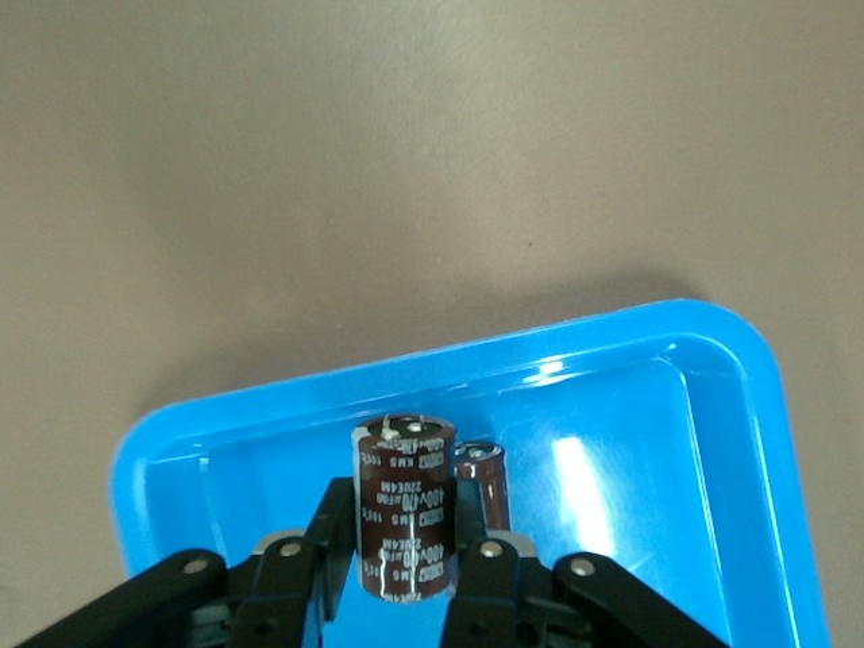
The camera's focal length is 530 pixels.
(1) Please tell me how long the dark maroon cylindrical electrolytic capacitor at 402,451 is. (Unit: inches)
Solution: 2.0
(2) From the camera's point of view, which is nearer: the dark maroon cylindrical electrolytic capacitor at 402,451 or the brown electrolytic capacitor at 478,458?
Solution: dark maroon cylindrical electrolytic capacitor
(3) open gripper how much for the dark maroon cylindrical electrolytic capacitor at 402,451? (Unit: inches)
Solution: 1.0
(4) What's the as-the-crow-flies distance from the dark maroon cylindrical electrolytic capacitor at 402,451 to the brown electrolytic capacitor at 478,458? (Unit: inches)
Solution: 2.9
